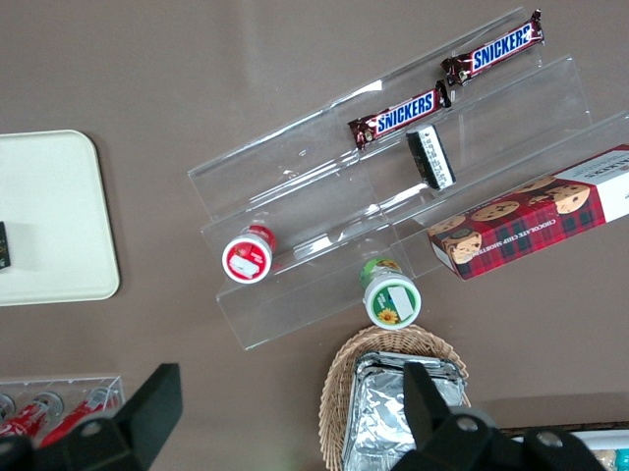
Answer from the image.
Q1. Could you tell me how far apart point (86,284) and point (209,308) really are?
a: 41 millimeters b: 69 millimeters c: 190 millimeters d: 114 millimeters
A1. c: 190 millimeters

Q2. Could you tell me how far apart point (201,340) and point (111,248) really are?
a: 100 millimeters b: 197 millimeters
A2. b: 197 millimeters

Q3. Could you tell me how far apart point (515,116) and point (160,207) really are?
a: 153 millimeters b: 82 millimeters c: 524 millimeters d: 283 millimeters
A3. c: 524 millimeters

